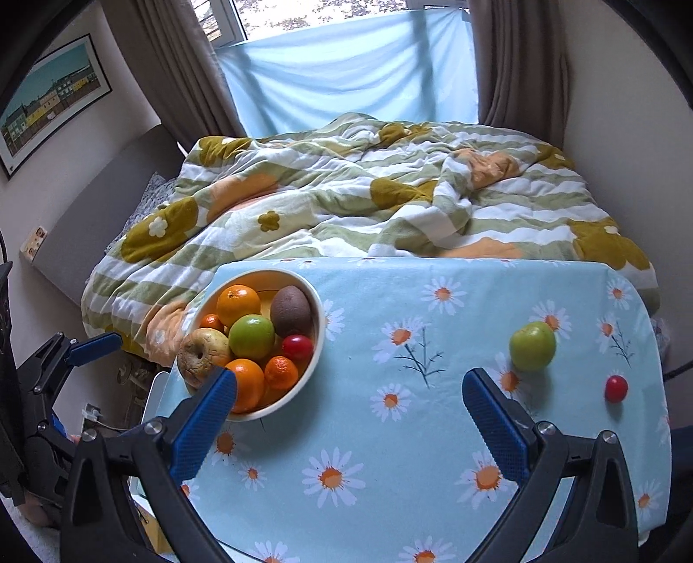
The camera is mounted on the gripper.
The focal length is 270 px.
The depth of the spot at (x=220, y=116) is 114 cm.
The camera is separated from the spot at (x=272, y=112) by 129 cm.
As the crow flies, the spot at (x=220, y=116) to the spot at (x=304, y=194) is 97 cm.
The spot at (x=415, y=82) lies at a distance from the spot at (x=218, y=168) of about 105 cm.
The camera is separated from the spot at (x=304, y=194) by 73 cm.
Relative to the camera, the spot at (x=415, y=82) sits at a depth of 107 cm.
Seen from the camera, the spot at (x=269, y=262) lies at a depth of 42 cm.
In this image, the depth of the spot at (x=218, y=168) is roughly 91 cm.
